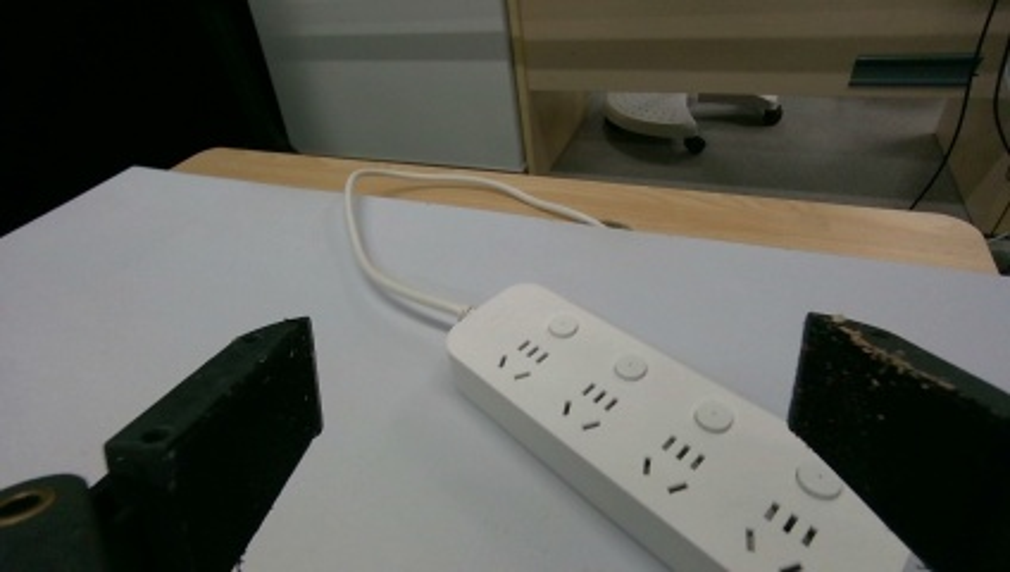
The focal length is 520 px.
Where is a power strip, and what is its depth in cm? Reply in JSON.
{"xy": [684, 461], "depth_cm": 20.3}
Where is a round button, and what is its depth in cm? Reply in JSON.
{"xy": [713, 415], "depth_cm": 21.4}
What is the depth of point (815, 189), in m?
1.391
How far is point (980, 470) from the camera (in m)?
0.062
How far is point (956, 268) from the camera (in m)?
0.334
